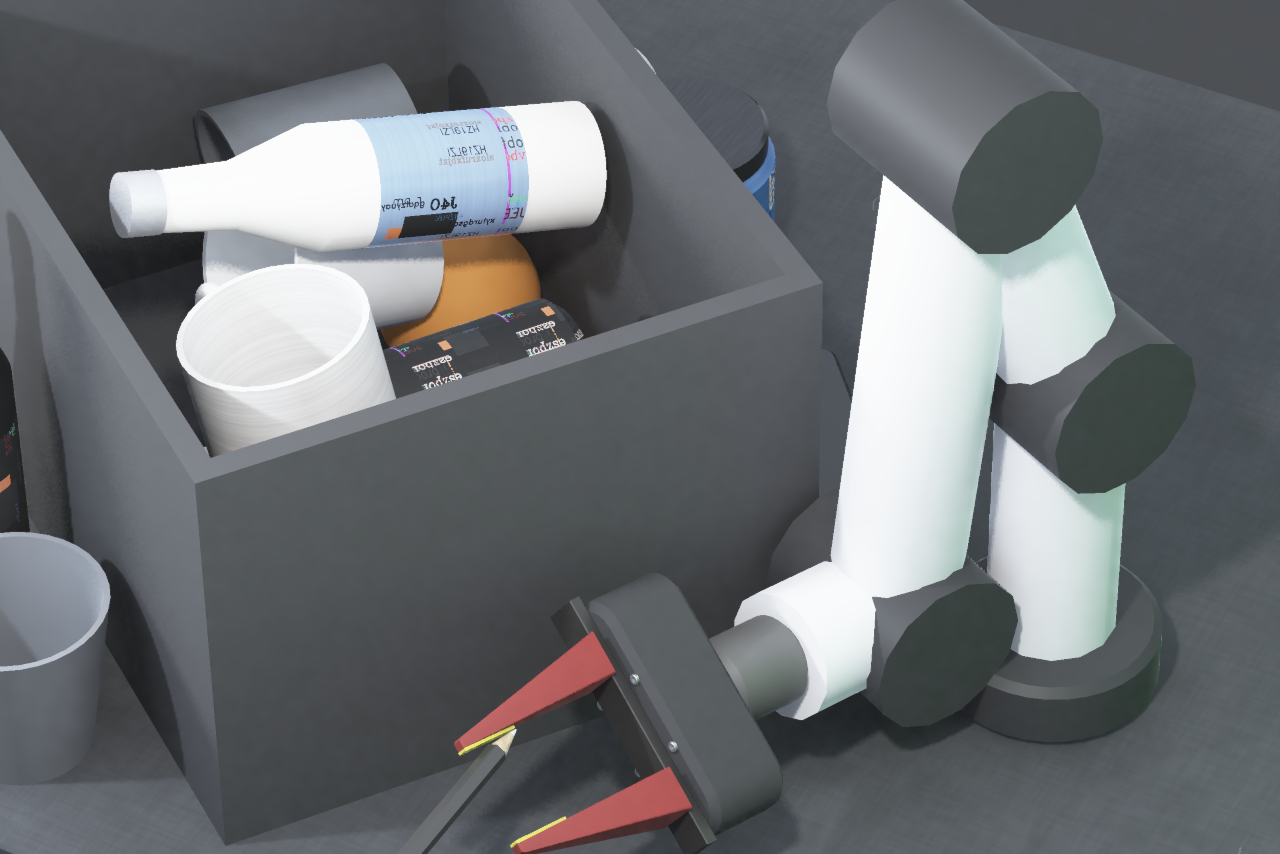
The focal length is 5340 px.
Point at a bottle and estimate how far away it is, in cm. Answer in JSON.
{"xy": [385, 181], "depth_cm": 245.9}
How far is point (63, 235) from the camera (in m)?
2.39
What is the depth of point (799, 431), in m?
2.42
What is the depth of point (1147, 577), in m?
2.54
